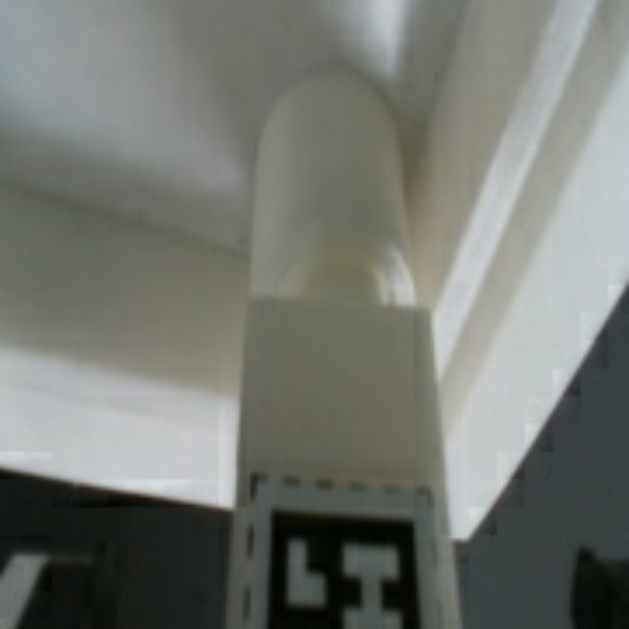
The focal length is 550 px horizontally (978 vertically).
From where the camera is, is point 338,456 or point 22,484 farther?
point 22,484

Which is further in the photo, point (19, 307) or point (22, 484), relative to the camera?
point (22, 484)

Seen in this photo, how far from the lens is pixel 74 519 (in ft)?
0.630

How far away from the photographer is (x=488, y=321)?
0.364 feet

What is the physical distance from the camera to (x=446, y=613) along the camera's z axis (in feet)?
0.243

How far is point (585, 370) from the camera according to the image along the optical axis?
6.55 inches

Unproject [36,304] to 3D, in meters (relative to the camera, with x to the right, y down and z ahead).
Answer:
(-0.059, -0.001, 0.115)

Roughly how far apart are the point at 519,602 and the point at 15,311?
20.4 cm

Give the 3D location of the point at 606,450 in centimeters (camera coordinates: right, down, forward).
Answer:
(9.8, 2.6, 18.6)

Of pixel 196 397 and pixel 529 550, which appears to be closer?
pixel 196 397

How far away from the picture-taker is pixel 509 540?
0.210 m

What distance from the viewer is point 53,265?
120mm

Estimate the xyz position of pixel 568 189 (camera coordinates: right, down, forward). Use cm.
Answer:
(4.3, -1.2, 9.5)

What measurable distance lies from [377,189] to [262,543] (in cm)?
4.4

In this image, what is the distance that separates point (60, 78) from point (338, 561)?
0.081 meters

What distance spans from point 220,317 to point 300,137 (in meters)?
0.034

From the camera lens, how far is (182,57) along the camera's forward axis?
0.112 metres

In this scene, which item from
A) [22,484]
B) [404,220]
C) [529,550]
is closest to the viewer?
[404,220]

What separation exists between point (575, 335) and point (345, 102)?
2.10 inches

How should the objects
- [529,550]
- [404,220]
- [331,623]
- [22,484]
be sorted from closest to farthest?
[331,623], [404,220], [22,484], [529,550]

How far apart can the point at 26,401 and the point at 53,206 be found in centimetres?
2.5

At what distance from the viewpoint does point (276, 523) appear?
0.253 ft

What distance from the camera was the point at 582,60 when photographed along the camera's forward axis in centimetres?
8.5
